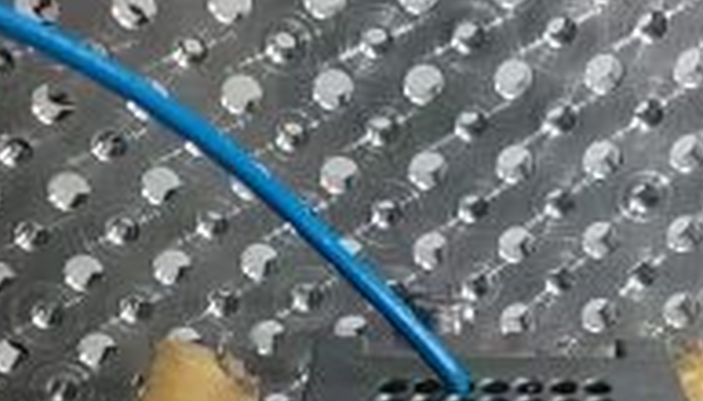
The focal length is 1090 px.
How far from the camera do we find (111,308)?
0.259 m

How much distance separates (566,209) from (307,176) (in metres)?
0.060

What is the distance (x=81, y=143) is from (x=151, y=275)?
34mm

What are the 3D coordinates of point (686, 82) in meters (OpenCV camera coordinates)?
(0.074, -0.026, 0.239)

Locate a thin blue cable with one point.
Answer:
[111,85]

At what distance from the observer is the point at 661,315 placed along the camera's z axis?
25.9cm

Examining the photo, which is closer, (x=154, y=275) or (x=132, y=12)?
(x=132, y=12)

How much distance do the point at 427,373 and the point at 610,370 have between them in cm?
2.1

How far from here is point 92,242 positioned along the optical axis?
253 mm

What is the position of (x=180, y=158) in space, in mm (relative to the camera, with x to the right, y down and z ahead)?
(-38, -9, 246)

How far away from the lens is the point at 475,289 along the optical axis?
10.14 inches

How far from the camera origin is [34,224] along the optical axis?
9.91 inches

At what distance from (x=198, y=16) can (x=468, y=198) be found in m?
0.071

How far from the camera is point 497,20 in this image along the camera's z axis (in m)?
0.235

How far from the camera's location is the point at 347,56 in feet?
0.779

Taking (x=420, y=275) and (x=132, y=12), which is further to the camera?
(x=420, y=275)

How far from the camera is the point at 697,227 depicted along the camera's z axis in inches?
9.91
